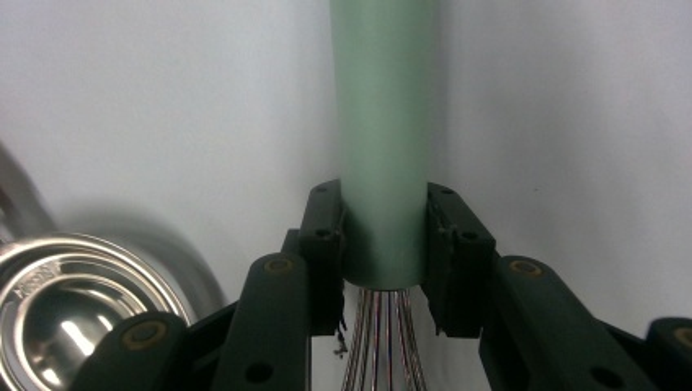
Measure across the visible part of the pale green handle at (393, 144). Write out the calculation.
Real size: about 2.0 cm
Opposite edges: (341, 144), (426, 144)
Size in pixels = 426 - 341 = 85 px
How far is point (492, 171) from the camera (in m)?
0.112
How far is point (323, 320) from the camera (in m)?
0.080
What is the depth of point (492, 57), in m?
0.105
